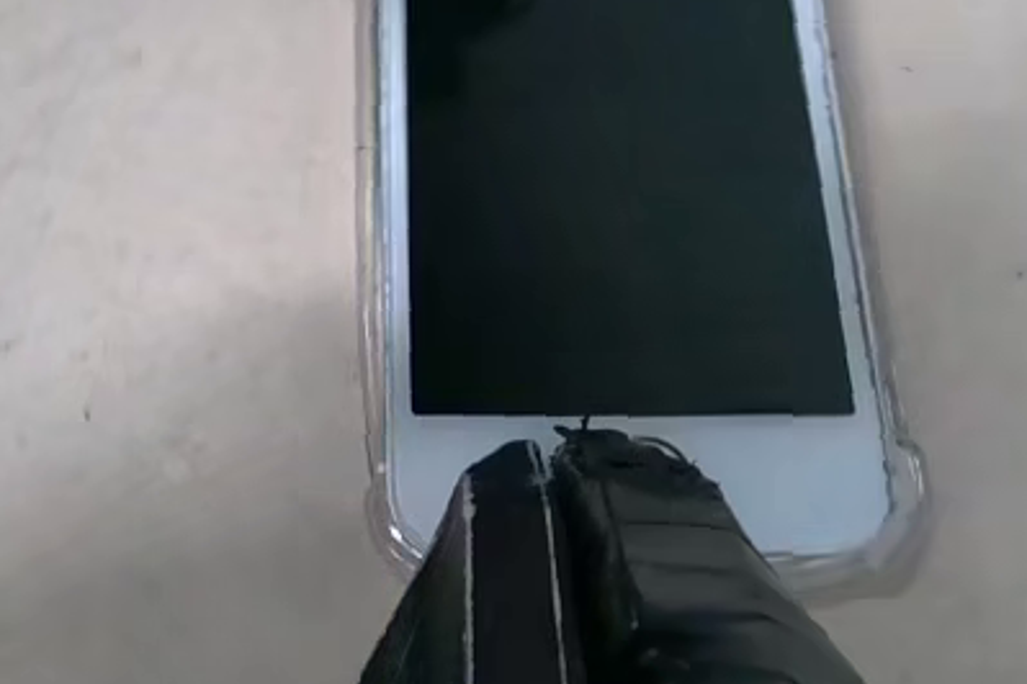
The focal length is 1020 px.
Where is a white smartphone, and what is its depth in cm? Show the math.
Location: (608, 219)
Edges: (364, 186), (850, 180)
Apparent size = √((850 − 364)² + (186 − 180)²) = 486 px
Real size ≈ 5.9 cm
Distance = focal length × real size ÷ apparent size = 1020 × 5.9 ÷ 486 = 12.4 cm
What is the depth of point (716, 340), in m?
0.116
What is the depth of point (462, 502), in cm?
7.8
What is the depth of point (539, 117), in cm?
12.2
